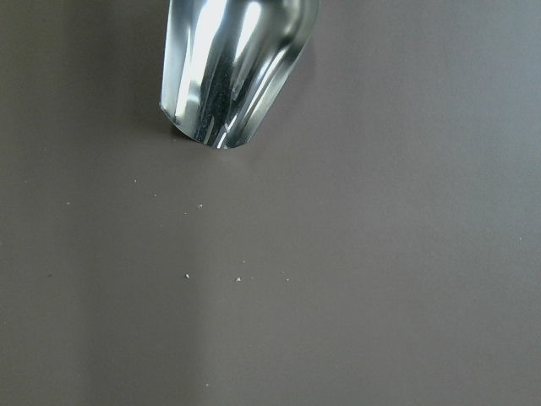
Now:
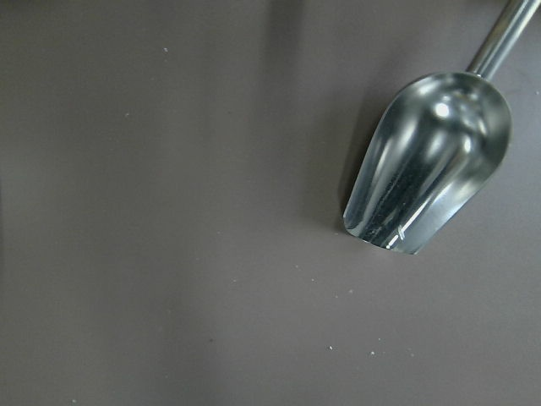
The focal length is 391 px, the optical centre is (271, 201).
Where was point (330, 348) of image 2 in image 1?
[186, 276]
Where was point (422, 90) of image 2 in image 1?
out of view
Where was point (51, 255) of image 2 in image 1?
out of view
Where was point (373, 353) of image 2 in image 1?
[239, 279]
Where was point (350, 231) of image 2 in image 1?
[180, 128]
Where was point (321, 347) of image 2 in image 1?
[177, 275]
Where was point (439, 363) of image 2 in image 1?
[322, 287]
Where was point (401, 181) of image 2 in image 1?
[217, 62]
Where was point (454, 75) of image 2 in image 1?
out of view
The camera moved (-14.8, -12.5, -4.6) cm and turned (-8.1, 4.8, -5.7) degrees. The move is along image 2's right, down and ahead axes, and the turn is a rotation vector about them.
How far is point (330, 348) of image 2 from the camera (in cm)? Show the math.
Same point in image 1: (186, 276)
Lens distortion: small
Corrected for the turn = (186, 276) rotated by (8.1, -4.8, 5.7) degrees = (148, 210)
Disparity in x = 148 - 330 = -182 px
Pixels from centre = 148 - 271 = -123 px
Depth = (focal length · move right - pixels from centre · move ahead) / disparity = (391 · (-14.8) - (-123) · (-4.6)) / (-182) = (-5786.8 - 565.8) / (-182) = -6352.6 / (-182) = 34.9 cm
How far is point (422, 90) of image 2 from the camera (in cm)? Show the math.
Same point in image 1: out of view, so can't triangulate
Depth ≈ 27.5 cm
